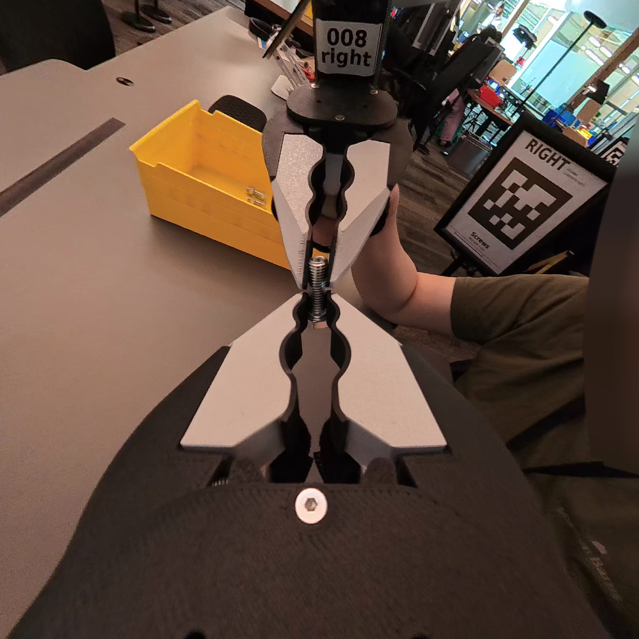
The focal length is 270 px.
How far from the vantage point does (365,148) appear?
0.158 metres

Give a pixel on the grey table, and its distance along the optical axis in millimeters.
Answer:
(104, 311), 320 millimeters

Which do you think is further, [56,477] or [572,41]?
[572,41]

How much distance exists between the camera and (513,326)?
39.4 centimetres

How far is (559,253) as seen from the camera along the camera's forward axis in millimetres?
1148

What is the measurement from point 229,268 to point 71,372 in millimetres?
234

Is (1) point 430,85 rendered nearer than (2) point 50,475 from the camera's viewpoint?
No

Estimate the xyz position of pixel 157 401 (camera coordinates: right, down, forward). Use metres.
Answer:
(-0.177, 0.090, 0.293)

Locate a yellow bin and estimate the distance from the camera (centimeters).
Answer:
(207, 193), 36.8 centimeters

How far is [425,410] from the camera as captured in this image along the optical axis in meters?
0.072

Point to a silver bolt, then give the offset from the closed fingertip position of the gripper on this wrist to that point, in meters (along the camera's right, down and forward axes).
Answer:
[317,290], offset (0.000, 0.000, -0.020)

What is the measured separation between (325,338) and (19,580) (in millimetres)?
367

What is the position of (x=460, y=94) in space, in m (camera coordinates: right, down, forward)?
(1.849, -2.958, 3.517)

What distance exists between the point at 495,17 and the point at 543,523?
263.41 inches

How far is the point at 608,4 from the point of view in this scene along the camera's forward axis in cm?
363.7

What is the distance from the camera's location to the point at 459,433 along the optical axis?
0.067m

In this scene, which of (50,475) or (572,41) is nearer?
(50,475)

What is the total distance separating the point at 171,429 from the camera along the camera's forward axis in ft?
0.224

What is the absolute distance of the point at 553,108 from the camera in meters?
4.041

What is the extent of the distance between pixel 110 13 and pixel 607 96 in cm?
621.8
